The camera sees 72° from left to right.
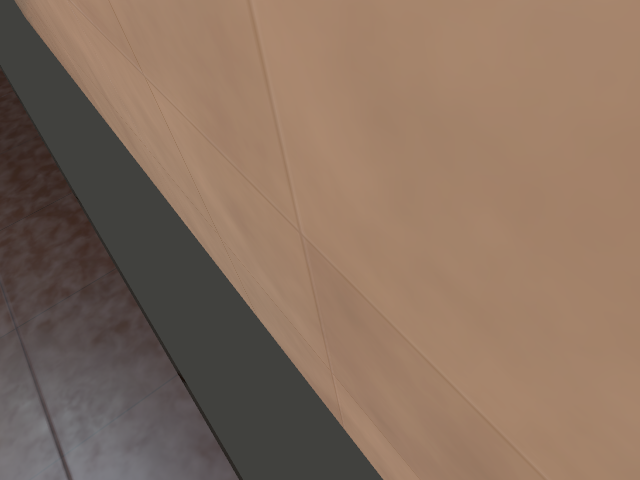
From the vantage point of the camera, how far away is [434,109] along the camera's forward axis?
0.454 feet

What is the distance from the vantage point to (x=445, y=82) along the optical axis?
128 millimetres

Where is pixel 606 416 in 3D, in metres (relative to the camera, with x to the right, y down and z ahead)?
(0.101, 0.062, 0.154)

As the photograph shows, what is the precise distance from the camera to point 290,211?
1.067ft

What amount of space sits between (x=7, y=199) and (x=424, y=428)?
1393 millimetres

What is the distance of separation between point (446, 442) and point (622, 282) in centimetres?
25.5

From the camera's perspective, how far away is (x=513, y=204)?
0.437 ft

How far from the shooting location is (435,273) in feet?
0.647

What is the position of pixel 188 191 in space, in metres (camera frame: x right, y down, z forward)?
(-0.222, -0.082, 0.736)

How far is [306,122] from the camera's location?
21.9 cm

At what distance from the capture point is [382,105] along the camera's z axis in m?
0.159

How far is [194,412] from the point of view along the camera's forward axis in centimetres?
85.9

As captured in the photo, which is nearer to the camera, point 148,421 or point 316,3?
point 316,3

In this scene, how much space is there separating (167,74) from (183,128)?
83 millimetres

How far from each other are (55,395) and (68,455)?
0.135m

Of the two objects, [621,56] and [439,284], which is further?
[439,284]

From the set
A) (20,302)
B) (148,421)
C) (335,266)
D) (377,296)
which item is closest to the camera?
(377,296)

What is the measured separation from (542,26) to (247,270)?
24.42 inches

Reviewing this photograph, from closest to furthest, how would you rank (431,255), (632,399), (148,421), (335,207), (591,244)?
1. (591,244)
2. (632,399)
3. (431,255)
4. (335,207)
5. (148,421)

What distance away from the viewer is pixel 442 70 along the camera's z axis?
127 millimetres

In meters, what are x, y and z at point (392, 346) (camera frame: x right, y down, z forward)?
(0.051, 0.075, 0.306)

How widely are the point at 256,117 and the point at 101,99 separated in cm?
104.0

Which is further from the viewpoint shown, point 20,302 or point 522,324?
point 20,302
